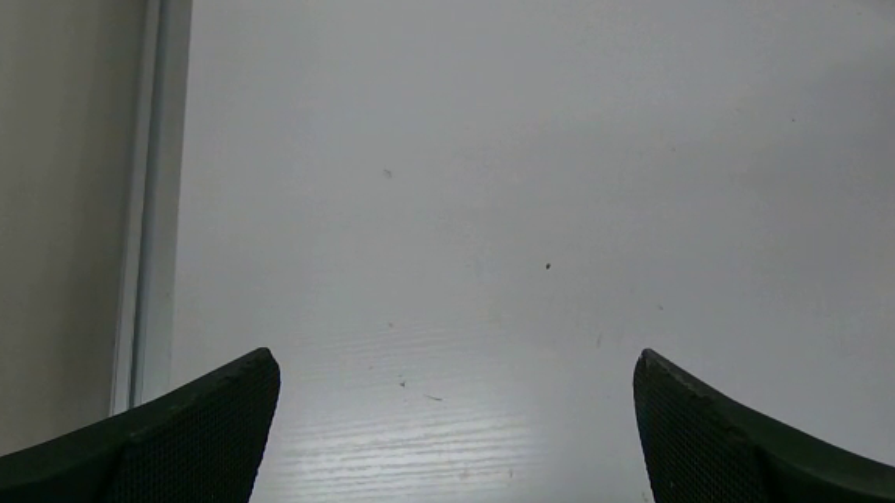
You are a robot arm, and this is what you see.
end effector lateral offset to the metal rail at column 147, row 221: Left by 246mm.
